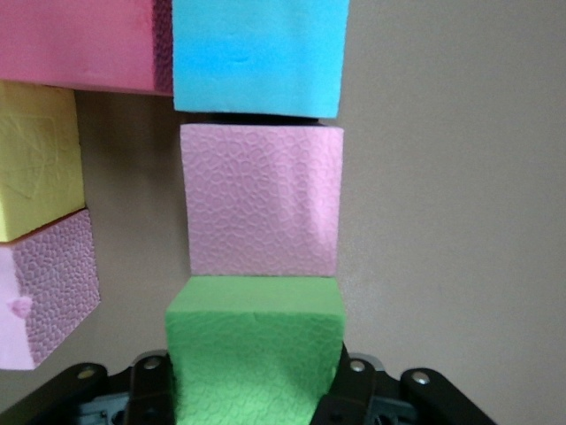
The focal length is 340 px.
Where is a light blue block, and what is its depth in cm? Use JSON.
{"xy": [250, 57], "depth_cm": 12.0}
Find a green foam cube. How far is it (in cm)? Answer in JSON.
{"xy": [254, 341], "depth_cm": 11.1}
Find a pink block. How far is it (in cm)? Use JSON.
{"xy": [262, 183], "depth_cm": 12.9}
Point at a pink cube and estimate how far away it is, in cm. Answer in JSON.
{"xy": [85, 44], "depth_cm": 11.7}
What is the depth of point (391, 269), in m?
0.209
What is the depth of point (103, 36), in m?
0.117
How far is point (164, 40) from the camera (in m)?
0.126
